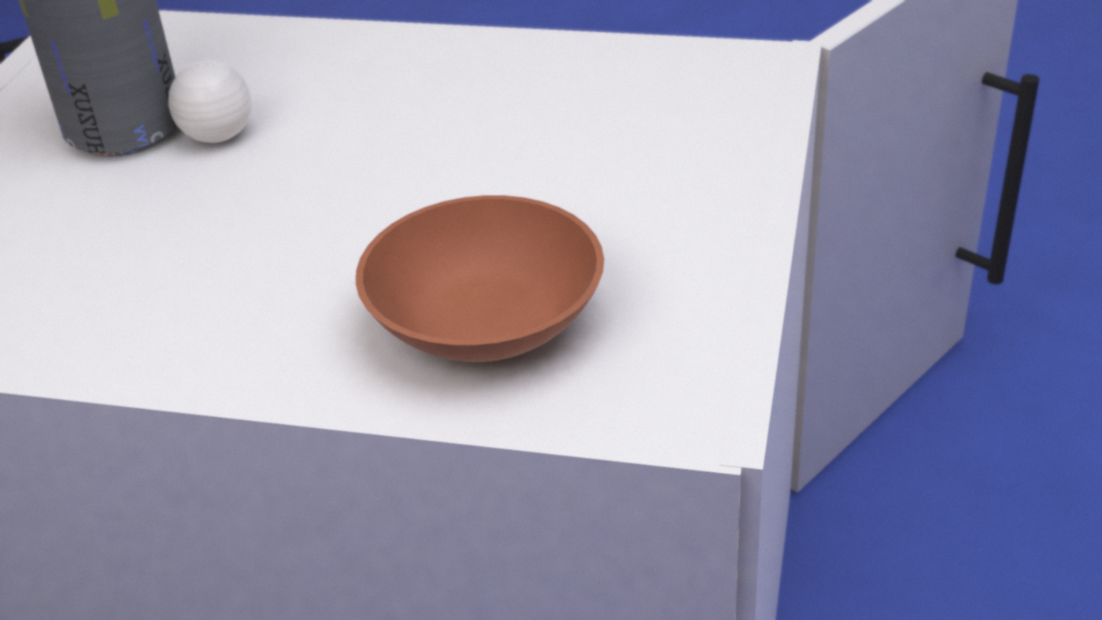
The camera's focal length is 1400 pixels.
1. Distance of the point at (x=885, y=313) from the lens (centimetres)? Answer in JSON.
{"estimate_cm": 93.0}
2. What depth would a depth sensor at the camera report for the bowl at (x=480, y=276) (centimetres)? Answer in JSON.
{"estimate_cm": 59.1}
3. How far is the point at (x=648, y=29) beyond the point at (x=996, y=230) as seen from the camera (centimetres)? Answer in JSON.
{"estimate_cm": 53.2}
4. How far is the ball at (x=210, y=101) from where the picture was taken (centimetres)? Answer in JSON.
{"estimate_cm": 66.9}
